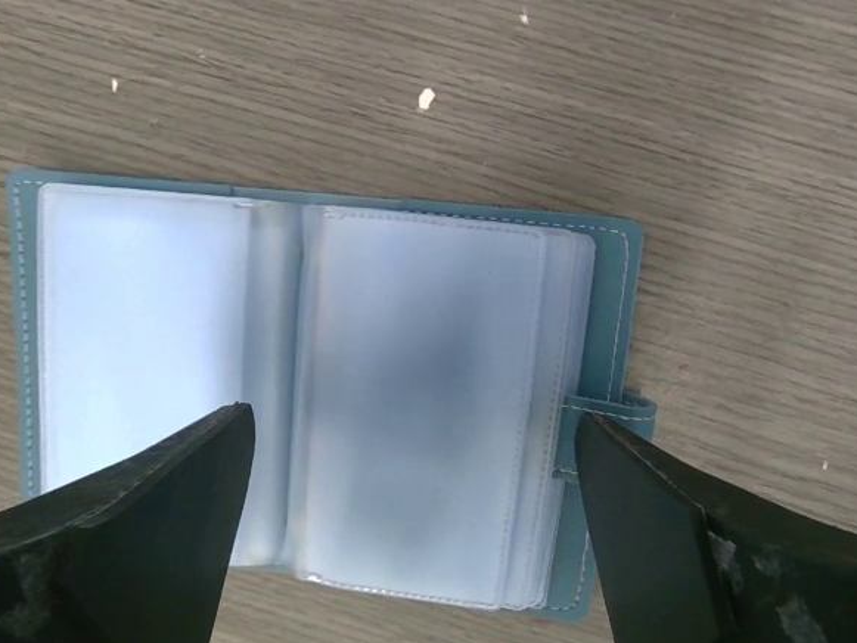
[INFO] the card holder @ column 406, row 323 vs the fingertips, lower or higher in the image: higher
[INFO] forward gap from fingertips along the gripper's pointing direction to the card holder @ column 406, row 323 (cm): 2
